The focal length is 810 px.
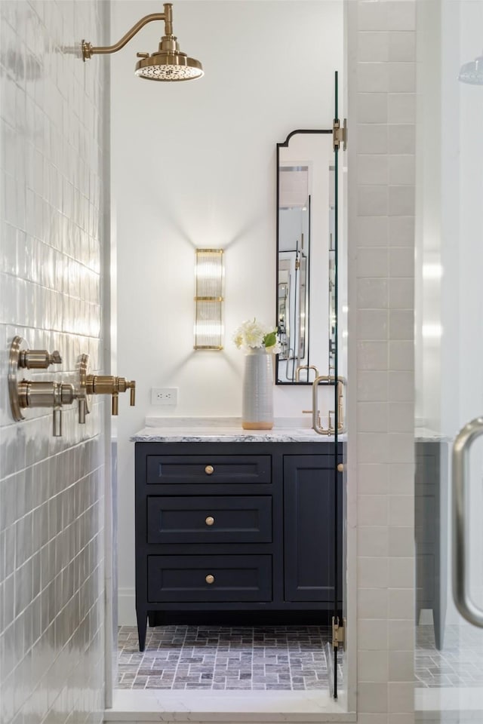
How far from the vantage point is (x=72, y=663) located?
2.03 m

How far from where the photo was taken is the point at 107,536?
251cm

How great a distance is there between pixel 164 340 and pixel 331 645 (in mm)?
1692

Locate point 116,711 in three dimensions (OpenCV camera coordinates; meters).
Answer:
(-0.39, 1.08, 2.50)

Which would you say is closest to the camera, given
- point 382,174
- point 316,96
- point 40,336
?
point 40,336

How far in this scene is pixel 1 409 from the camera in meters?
1.41

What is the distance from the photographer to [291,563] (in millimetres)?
3311

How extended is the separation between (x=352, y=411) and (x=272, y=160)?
5.82ft

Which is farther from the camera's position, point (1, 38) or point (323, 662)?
point (323, 662)

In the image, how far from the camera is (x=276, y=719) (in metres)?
2.51

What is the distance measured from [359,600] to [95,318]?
117cm

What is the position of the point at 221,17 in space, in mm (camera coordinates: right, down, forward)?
(-94, -1618, 3805)

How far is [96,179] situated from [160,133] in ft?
5.08

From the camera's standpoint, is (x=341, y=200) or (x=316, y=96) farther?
(x=316, y=96)

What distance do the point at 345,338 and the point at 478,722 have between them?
1263 mm

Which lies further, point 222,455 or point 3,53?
point 222,455

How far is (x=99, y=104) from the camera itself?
243 cm

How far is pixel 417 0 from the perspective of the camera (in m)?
1.95

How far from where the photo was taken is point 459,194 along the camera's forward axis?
5.26 ft

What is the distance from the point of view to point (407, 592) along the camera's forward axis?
245 cm

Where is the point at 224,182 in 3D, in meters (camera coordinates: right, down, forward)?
(-0.08, -0.85, 3.85)

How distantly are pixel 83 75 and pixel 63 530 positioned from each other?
1199 mm

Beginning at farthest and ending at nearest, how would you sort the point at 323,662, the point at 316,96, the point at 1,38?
the point at 316,96, the point at 323,662, the point at 1,38
